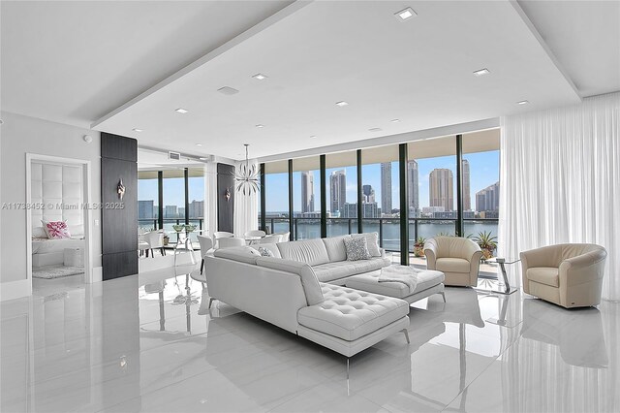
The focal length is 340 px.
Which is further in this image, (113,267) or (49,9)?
(113,267)

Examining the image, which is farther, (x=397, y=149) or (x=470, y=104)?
(x=397, y=149)

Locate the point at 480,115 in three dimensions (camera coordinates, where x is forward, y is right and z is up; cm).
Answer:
(565, 285, 152)

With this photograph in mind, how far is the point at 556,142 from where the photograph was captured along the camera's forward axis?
5.27m

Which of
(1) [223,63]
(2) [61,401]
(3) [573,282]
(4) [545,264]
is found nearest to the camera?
(2) [61,401]

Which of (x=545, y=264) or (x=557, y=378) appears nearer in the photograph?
(x=557, y=378)

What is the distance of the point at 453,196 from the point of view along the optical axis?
6.75 metres

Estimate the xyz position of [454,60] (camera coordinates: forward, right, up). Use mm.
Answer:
(3490, 1498, 1508)

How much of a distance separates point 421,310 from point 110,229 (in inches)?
237

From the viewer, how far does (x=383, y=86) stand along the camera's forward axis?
13.8 feet

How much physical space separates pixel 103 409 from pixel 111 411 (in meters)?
0.08

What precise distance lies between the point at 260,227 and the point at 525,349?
807 centimetres

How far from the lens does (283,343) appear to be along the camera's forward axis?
3.38m

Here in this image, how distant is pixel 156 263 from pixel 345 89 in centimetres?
609

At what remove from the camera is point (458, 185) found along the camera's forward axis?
21.4 feet

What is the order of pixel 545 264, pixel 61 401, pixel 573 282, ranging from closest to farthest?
pixel 61 401 → pixel 573 282 → pixel 545 264

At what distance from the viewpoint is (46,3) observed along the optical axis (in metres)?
2.66

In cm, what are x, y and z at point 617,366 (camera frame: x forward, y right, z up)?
(279, 254, -133)

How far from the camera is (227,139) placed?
7176 mm

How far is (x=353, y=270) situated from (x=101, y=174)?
17.2ft

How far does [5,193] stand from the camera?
5387mm

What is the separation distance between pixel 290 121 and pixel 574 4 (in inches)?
155

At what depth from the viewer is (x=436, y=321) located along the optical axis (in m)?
4.00
